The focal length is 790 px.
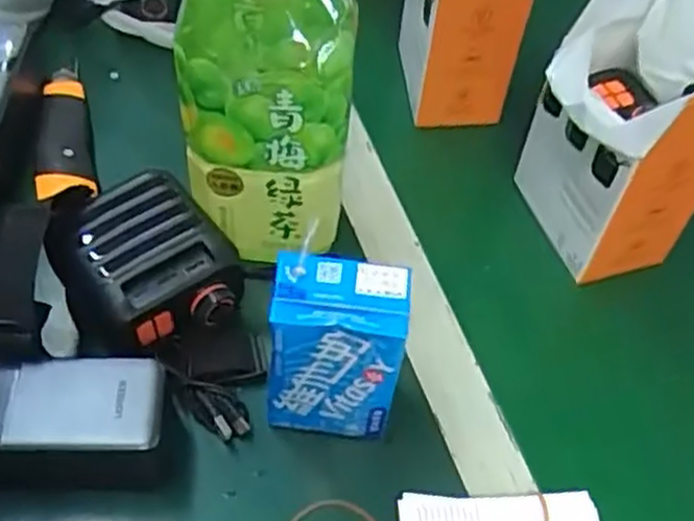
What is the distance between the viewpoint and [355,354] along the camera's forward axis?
37.2cm

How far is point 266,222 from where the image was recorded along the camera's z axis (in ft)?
1.53

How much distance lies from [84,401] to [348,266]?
0.15m

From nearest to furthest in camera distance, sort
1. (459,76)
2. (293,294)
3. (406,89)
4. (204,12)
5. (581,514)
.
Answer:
(293,294), (581,514), (204,12), (459,76), (406,89)

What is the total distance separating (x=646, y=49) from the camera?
1.492ft

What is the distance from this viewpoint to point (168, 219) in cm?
44.3

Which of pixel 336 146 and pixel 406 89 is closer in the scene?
pixel 336 146

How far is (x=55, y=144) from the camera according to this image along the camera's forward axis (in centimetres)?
52.1

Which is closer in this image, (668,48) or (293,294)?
(293,294)

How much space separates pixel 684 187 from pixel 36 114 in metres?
0.41

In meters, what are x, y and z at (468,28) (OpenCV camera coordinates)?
(0.075, -0.145, 0.519)

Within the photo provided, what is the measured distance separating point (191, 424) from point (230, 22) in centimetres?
22.6

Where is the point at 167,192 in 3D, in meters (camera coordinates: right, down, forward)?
(-0.104, -0.038, 0.453)

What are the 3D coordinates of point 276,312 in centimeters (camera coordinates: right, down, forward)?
(-3.2, 2.4, 35.5)

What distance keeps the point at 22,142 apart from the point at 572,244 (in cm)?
36.1

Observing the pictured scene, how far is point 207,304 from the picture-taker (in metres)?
0.44

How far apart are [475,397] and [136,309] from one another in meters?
0.20

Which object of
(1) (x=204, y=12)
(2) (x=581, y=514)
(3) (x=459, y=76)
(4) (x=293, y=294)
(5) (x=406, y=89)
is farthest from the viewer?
(5) (x=406, y=89)

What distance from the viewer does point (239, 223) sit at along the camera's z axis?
18.49 inches

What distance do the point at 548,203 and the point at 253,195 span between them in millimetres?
194

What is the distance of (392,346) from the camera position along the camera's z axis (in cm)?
36.2

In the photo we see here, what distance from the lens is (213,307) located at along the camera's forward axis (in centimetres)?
43.9

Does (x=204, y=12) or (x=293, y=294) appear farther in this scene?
(x=204, y=12)
